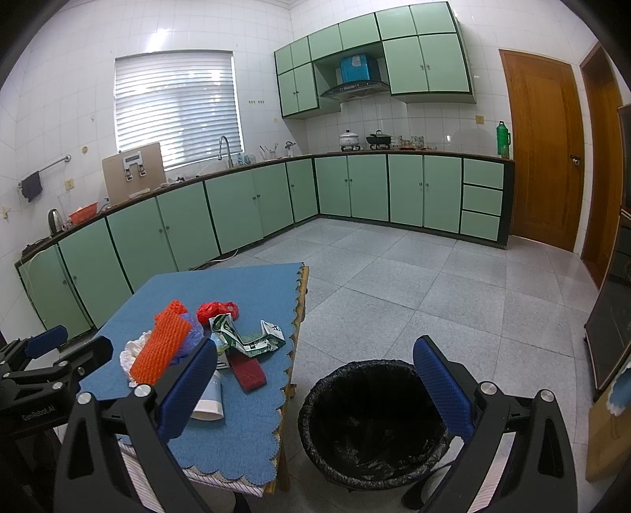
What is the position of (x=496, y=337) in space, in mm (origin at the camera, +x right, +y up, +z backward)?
(851, -324, -880)

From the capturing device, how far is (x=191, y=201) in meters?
1.71

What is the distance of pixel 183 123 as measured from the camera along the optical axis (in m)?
1.84

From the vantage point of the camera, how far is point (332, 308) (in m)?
1.29

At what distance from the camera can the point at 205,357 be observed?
101 mm

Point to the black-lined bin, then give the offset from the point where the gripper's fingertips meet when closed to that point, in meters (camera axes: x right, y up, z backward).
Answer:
(367,426), offset (0.145, -0.417, -0.452)

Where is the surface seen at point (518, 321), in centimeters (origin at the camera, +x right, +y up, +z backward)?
(105.9, -27.5, -92.0)

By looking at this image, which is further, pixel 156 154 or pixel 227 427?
pixel 156 154

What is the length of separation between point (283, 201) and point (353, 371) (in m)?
2.13

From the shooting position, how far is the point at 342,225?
253.3 centimetres

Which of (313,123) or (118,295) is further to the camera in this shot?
(313,123)

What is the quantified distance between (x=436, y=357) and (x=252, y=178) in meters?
2.25

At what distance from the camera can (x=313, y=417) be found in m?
0.48

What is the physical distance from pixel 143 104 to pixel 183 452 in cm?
262.9

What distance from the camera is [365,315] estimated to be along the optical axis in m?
1.21

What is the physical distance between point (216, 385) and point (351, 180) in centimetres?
240.5

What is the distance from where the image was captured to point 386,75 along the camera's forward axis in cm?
200.9

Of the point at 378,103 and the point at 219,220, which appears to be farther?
the point at 378,103
